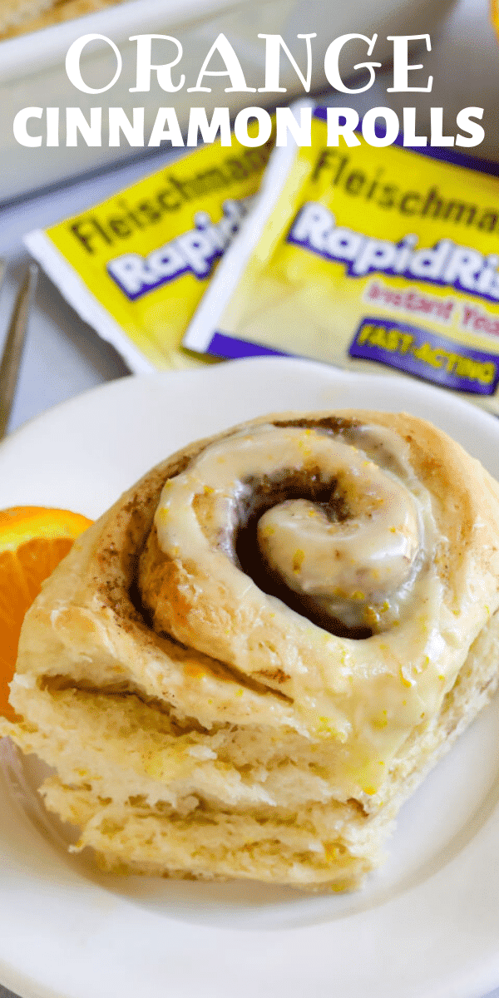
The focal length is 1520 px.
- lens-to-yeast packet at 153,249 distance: 399 mm
